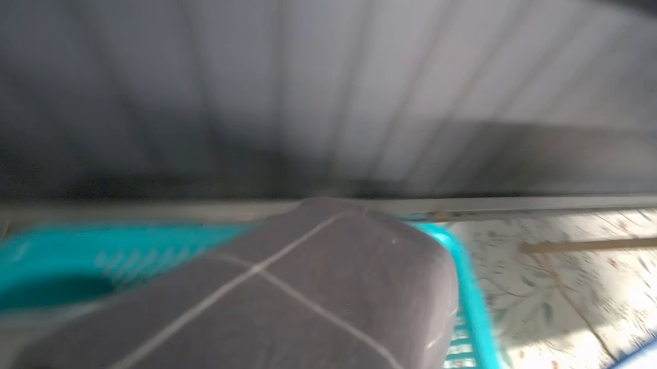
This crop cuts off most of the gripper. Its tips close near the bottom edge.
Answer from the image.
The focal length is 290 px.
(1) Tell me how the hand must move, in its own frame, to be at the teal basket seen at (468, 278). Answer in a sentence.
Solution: The TCP reaches the teal basket seen at (468, 278) after a tool-frame translation of 9.3 centimetres to the right, 9.1 centimetres down and 14.2 centimetres forward.
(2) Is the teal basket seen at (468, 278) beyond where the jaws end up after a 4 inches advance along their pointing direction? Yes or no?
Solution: Yes
